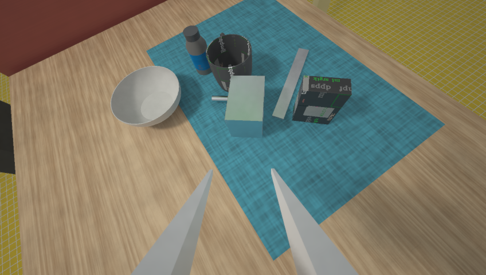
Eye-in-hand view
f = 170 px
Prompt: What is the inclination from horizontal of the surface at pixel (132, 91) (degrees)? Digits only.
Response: 49

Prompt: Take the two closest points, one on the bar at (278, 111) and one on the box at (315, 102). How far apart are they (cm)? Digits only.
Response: 1.0

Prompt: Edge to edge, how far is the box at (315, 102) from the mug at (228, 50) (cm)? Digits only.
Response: 10.5

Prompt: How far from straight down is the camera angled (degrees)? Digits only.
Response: 23

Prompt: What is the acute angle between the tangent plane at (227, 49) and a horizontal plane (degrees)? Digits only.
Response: 87

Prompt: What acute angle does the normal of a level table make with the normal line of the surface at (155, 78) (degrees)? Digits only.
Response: 51

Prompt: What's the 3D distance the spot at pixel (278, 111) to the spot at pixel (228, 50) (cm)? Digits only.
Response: 17.0

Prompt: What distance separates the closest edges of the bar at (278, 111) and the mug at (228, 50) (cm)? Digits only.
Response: 7.3

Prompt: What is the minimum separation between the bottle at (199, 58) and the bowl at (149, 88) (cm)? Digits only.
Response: 5.1

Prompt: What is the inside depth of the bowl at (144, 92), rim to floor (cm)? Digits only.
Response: 4.4

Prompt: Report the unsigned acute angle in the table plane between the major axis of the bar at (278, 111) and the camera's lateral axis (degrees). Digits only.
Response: 67

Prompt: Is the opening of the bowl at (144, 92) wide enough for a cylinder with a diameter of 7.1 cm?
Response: yes

